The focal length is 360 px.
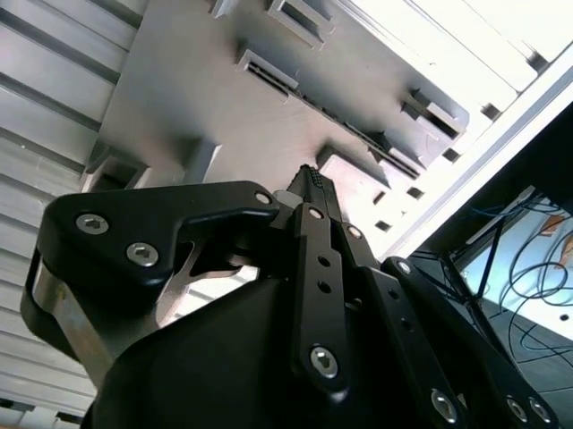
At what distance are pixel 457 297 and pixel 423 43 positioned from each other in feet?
3.772

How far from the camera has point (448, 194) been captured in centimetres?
29.1

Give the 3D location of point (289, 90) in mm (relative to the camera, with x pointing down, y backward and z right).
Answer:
(-72, -211, 3)

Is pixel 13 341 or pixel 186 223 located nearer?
pixel 186 223

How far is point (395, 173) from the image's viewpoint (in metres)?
0.269

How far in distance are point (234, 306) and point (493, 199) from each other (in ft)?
4.210

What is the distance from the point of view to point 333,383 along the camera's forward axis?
0.063 m

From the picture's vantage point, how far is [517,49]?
228 millimetres

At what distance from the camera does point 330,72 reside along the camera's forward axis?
22.7 cm

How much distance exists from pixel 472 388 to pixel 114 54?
0.252 metres

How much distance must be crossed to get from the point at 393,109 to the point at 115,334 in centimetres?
22.4

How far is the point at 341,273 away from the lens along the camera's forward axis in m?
0.096

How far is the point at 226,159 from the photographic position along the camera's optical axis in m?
0.259

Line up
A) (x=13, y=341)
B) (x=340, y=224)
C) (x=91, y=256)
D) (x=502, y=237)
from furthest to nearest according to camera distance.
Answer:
(x=502, y=237) → (x=13, y=341) → (x=340, y=224) → (x=91, y=256)

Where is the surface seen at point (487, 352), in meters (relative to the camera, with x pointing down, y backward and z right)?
(0.038, -0.093, 0.054)

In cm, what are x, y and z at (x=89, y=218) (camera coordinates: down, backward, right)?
(0.2, -7.8, -4.4)

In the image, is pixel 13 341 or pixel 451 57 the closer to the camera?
pixel 451 57

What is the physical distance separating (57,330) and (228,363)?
48 mm

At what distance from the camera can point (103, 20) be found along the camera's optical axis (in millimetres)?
212

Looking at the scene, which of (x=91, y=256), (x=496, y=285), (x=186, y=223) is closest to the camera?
(x=91, y=256)

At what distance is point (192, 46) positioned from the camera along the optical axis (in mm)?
217

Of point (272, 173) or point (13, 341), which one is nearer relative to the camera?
point (272, 173)

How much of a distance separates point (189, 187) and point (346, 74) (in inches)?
6.39
